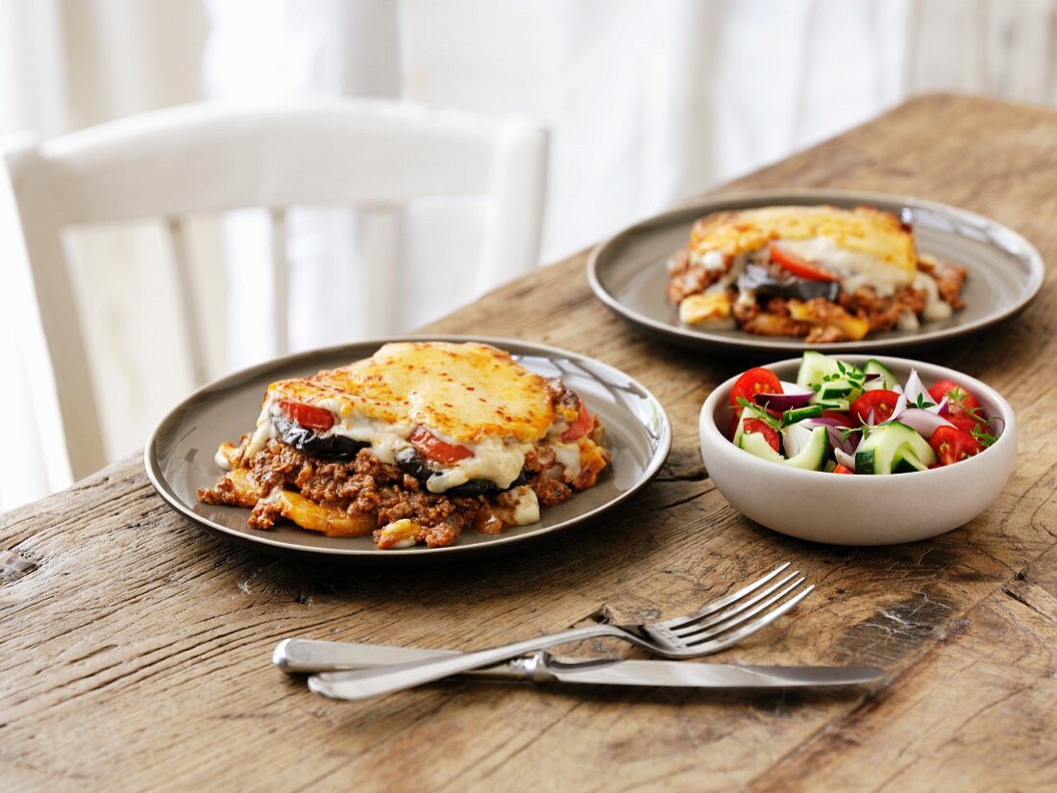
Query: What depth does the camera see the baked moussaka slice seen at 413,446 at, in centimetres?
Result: Around 77.9 cm
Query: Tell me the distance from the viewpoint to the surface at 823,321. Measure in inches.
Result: Around 37.9 in
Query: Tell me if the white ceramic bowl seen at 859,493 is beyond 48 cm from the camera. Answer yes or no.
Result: Yes
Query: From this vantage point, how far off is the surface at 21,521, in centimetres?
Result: Around 80.8 cm
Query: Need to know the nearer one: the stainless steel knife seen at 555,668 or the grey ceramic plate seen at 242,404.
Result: The stainless steel knife
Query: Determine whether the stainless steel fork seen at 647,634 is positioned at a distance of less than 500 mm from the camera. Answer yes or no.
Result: No
